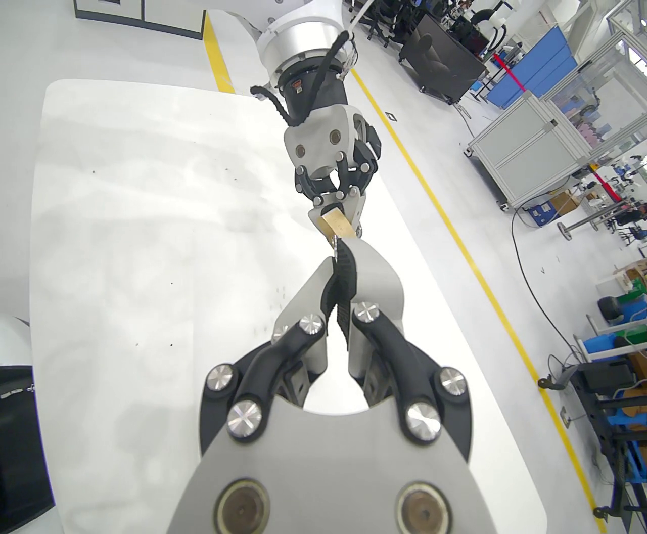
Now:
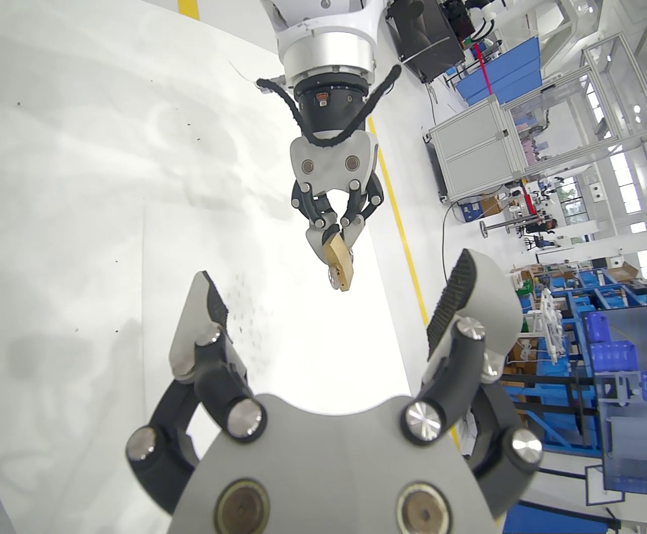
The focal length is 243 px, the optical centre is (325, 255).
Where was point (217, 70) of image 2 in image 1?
[246, 126]
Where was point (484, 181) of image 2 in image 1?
[547, 177]
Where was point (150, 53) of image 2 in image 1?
[192, 124]
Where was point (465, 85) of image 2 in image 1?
[496, 94]
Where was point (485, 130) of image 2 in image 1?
[530, 126]
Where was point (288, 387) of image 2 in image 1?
[345, 406]
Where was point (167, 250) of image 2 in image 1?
[213, 271]
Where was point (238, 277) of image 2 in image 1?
[279, 291]
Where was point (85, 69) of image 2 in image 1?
[142, 143]
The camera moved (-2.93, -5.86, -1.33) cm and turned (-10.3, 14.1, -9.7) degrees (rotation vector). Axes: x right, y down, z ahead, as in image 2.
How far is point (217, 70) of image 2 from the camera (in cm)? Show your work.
Match in image 1: (246, 126)
Lens distortion: too large to triangulate
Depth: about 38.4 cm
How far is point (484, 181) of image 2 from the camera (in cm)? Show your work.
Match in image 1: (547, 177)
Lens distortion: too large to triangulate
Depth: about 252.8 cm
